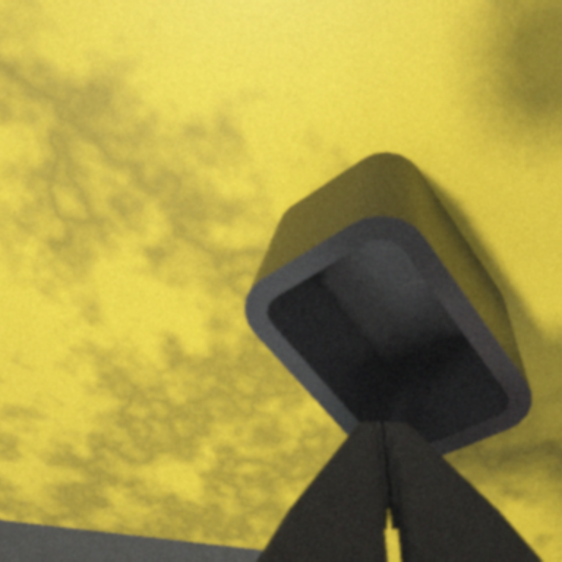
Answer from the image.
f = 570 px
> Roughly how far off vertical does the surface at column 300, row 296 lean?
About 0°
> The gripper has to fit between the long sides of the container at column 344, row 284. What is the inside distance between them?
About 39 millimetres
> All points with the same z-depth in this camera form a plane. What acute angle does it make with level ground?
About 32°
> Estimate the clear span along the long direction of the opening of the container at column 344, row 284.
About 61 millimetres
